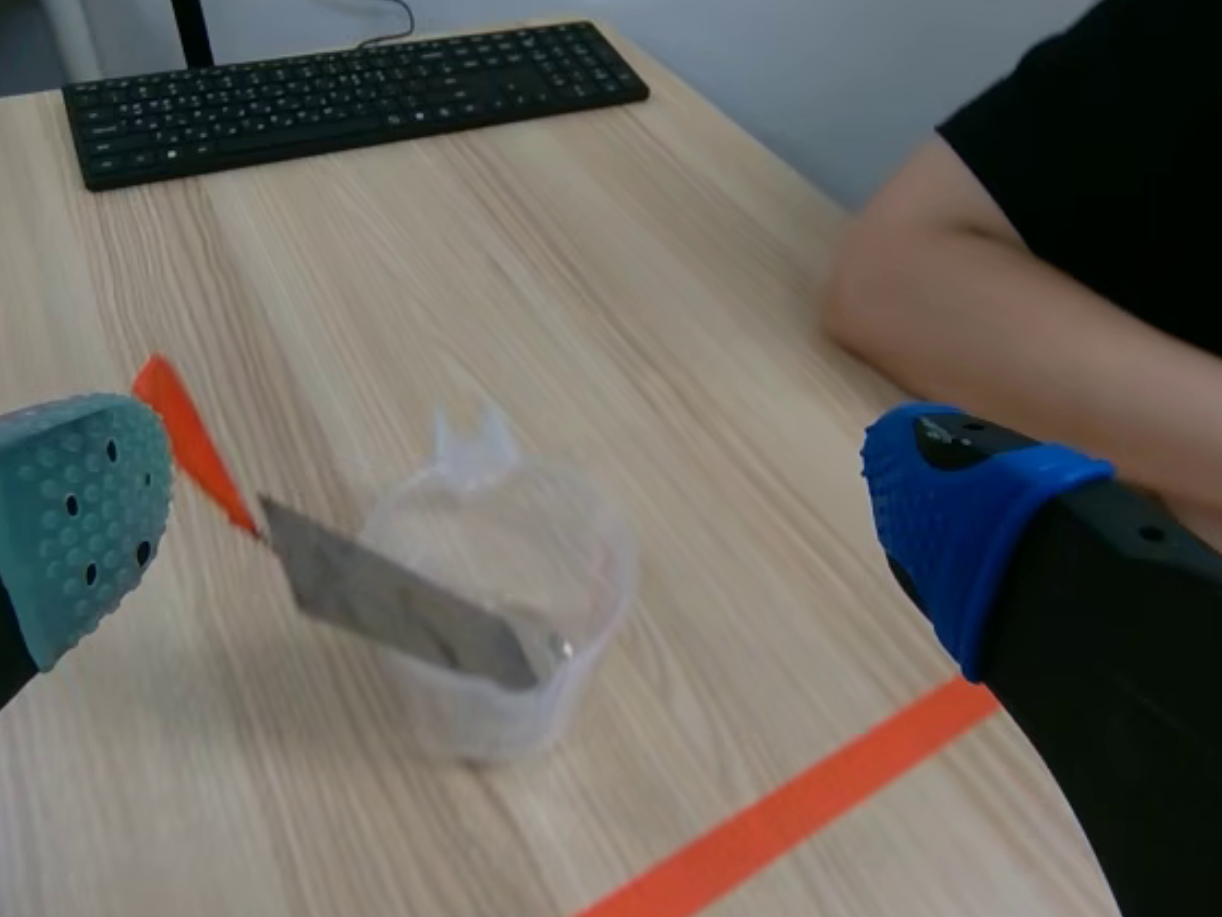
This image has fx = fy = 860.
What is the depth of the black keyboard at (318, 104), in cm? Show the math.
Actual size ≈ 41.6 cm
Endpoints: (72, 140), (625, 61)
Size in the image = √((625 - 72)² + (140 - 61)²) = 559 px
Depth = focal length · actual size / size in the image = 860 · 41.6 / 559 = 64.0 cm
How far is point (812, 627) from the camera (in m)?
0.38
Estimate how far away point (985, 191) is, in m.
0.45
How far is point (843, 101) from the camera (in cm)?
80.2
